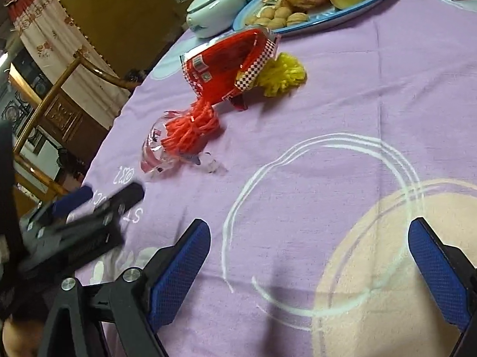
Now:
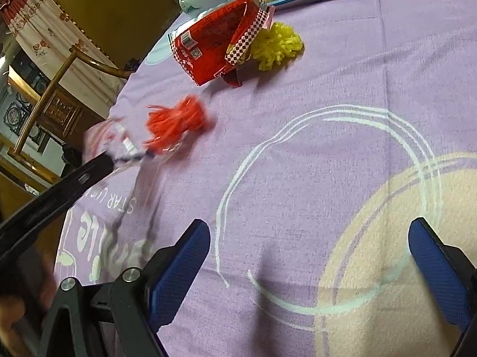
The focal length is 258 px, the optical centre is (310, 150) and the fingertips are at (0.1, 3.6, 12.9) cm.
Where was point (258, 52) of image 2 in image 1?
[265, 80]
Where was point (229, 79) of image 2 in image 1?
[236, 103]
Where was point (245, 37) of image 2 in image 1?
[254, 66]
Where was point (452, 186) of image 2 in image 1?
[435, 207]
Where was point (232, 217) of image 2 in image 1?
[238, 230]
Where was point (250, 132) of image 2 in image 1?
[255, 154]
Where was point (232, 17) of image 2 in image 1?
[242, 45]
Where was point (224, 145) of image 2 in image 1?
[230, 165]
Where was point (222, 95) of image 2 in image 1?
[228, 117]
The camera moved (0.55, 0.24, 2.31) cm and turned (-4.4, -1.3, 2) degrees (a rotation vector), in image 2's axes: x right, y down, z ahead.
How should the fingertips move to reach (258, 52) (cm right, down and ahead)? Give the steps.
In image 1: (265, 80)
Lens distortion: small
Without the rotation = (265, 80) rotated by (4.4, 1.3, -2) degrees = (267, 60)
Disparity in x = 267 − 258 = 9 px, too small to triangulate
Depth ≈ 22.3 cm
Right of the camera ≈ -4.8 cm
Down from the camera ≈ -9.1 cm
Offset = (right, down, depth) − fingertips = (-4.8, -9.1, 22.3) − (0.1, 3.6, 12.9) = (-4.9, -12.7, 9.4) cm
Between the fingers? no
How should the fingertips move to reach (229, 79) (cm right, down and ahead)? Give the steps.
In image 1: (236, 103)
Lens distortion: too large to triangulate
Depth ≈ 25.4 cm
Right of the camera ≈ -8.5 cm
Down from the camera ≈ -7.4 cm
Offset = (right, down, depth) − fingertips = (-8.5, -7.4, 25.4) − (0.1, 3.6, 12.9) = (-8.6, -11.0, 12.5) cm
Between the fingers? no
